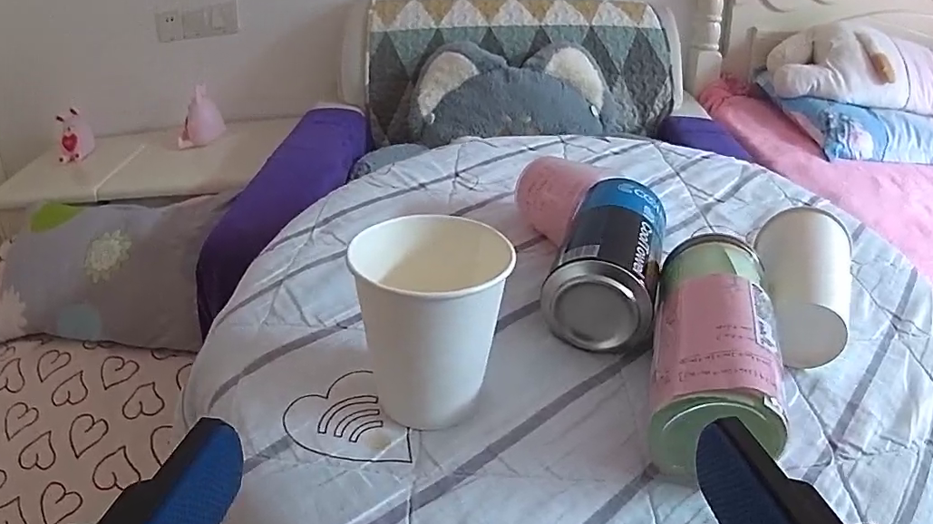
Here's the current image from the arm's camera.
**Coming at the blue-and-black can at x=606, y=276 from the side opposite the white paper cup: is that the right or left in the camera image?**
right

**Suppose the white paper cup stays put and the blue-and-black can at x=606, y=276 gets nudged away from it. Seen from the camera, does the blue-and-black can at x=606, y=276 slide right or left?**
right

**Which way does the pink-and-green can at x=716, y=348 travel if it's shoved outward, away from the photo's middle, left or right?**
right

**Does the pink-and-green can at x=716, y=348 come before or after the image centre in a left-to-right scan?**
after

